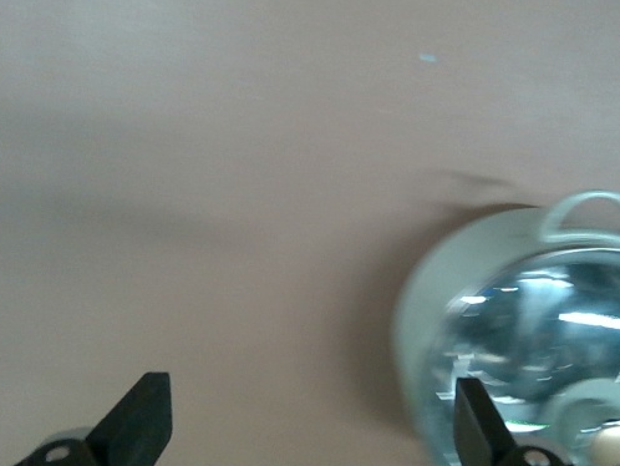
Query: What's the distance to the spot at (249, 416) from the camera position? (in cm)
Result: It's about 53.0 centimeters away.
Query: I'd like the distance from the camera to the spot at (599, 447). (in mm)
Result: Looks like 285 millimeters.
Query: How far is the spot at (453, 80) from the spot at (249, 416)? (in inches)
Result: Best guess: 15.9 inches.
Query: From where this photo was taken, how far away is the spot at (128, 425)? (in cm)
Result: About 12.6 centimeters from the camera.
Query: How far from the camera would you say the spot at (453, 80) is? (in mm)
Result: About 430 millimeters.
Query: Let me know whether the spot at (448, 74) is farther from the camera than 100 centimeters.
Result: No.
